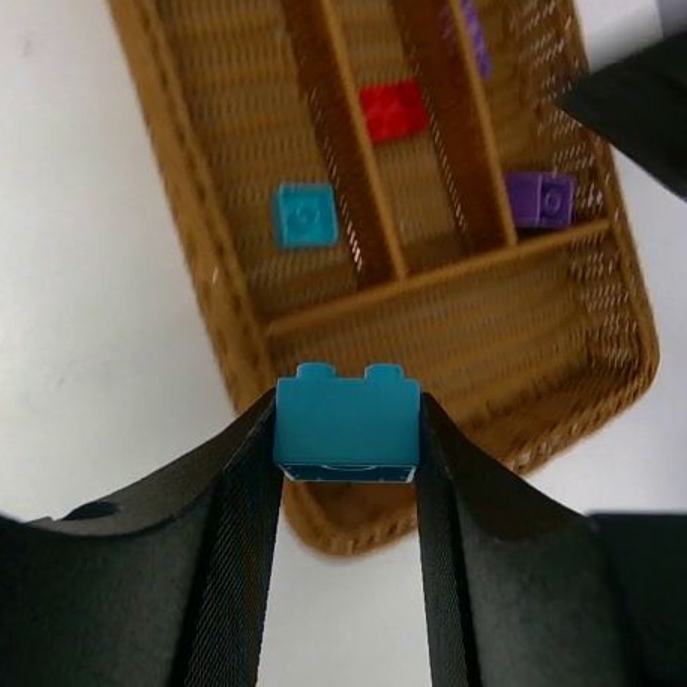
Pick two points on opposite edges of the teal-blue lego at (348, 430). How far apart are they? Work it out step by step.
Actual span ~ 2.3 cm
Edge pixels: (348, 378), (348, 480)
Apparent span = 480 - 378 = 102 px
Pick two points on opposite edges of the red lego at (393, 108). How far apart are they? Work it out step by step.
Actual span ~ 3.2 cm
Edge pixels: (387, 84), (401, 137)
Apparent span = sqrt((401 - 387)**2 + (137 - 84)**2) = 55 px
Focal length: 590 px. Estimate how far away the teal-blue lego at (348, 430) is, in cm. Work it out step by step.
Depth = focal length * actual span / apparent span = 590 * 2.3 / 102 = 13.3 cm
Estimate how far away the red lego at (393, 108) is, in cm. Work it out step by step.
Depth = focal length * actual span / apparent span = 590 * 3.2 / 55 = 34.3 cm
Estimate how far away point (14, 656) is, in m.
0.042
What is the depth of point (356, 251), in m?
0.354
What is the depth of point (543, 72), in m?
0.417
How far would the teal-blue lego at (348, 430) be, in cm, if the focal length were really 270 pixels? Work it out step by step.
Depth = focal length * actual span / apparent span = 270 * 2.3 / 102 = 6.1 cm
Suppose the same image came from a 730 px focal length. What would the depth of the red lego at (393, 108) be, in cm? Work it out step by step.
Depth = focal length * actual span / apparent span = 730 * 3.2 / 55 = 42.5 cm
